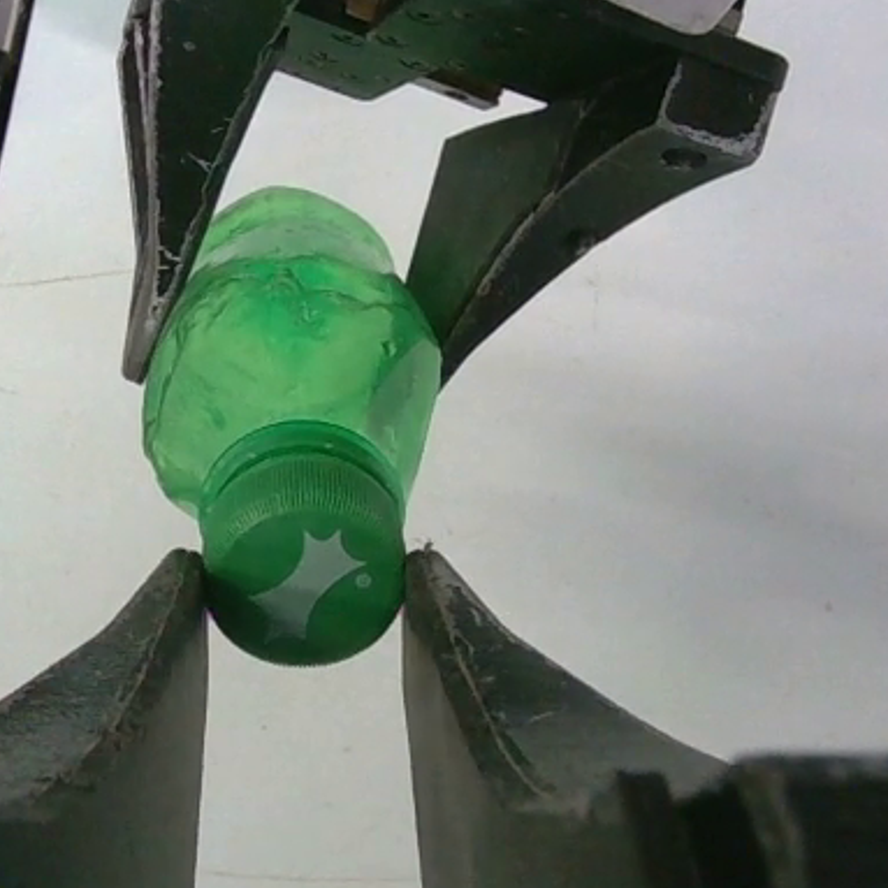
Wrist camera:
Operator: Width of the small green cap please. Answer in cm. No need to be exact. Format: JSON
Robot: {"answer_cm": 3}
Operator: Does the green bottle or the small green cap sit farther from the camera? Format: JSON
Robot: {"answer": "green bottle"}
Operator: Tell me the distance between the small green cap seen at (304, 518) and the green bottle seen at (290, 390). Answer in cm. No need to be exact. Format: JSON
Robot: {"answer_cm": 4}
